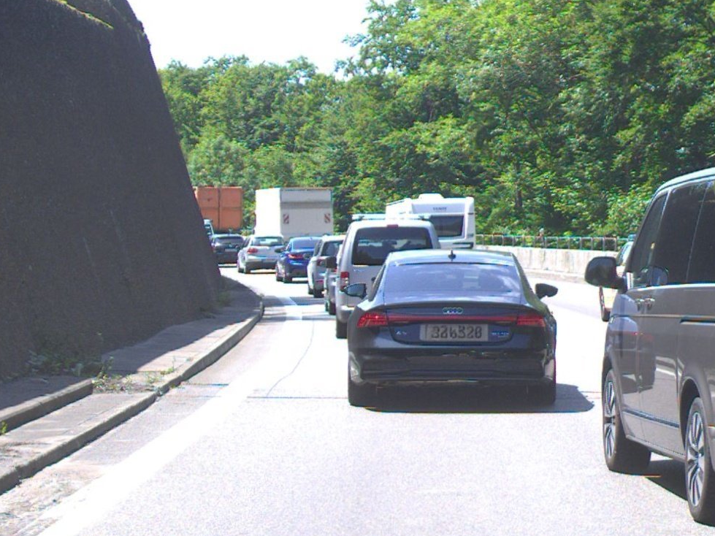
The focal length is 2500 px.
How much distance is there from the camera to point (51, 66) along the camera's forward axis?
3014 cm

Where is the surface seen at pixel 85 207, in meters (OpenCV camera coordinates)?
(-3.16, -0.71, 29.32)

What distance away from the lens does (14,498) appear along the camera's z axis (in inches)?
575

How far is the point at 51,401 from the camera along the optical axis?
2010cm

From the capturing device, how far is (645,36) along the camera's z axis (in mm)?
78650

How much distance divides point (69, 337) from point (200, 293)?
52.4 feet

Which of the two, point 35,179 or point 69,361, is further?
point 35,179

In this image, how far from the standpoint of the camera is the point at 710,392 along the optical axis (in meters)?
12.6

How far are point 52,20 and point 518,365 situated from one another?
12577 millimetres

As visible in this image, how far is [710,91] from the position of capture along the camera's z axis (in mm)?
79183

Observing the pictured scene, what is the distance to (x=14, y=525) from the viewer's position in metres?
13.1

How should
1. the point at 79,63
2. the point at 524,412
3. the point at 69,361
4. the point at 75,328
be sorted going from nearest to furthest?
1. the point at 524,412
2. the point at 69,361
3. the point at 75,328
4. the point at 79,63

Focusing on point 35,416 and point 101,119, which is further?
point 101,119

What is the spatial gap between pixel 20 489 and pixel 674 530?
4.09 meters

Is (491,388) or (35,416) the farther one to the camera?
(491,388)

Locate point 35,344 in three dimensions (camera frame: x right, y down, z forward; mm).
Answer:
(-2949, 698, 23100)

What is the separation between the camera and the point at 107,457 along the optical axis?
1736 cm

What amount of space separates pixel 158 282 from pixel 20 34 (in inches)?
234

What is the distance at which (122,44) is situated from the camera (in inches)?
1571

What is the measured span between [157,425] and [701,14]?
2403 inches

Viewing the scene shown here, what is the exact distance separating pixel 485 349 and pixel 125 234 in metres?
12.3

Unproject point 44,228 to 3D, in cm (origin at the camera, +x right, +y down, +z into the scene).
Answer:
(-319, -39, 2570)

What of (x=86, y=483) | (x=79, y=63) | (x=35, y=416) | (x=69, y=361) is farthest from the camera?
(x=79, y=63)
